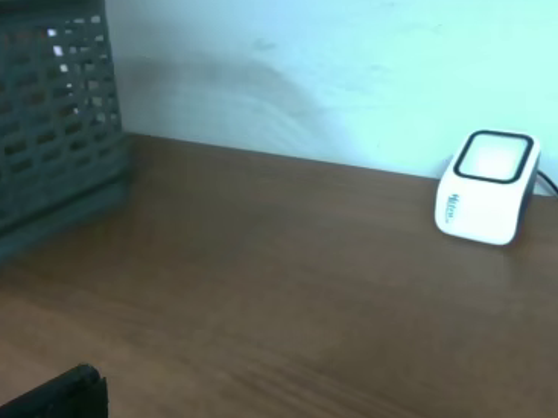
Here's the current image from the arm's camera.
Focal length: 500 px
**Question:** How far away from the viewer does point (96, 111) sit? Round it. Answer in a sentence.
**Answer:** The camera is separated from point (96, 111) by 26 inches.

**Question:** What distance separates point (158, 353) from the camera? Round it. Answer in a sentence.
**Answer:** In this image, the depth of point (158, 353) is roughly 17 inches.

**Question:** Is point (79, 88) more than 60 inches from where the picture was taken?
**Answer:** no

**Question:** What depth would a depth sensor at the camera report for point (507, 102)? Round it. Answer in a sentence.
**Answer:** From where the picture was taken, point (507, 102) is about 23 inches away.

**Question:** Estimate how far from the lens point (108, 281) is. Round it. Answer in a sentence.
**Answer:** The distance between the camera and point (108, 281) comes out to 22 inches.

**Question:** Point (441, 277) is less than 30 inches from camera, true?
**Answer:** yes

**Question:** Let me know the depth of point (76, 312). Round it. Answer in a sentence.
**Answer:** By my estimate, point (76, 312) is 20 inches from the camera.

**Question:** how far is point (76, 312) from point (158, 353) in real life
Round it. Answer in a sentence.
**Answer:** Taking depth into account, point (158, 353) and point (76, 312) are 5 inches apart.

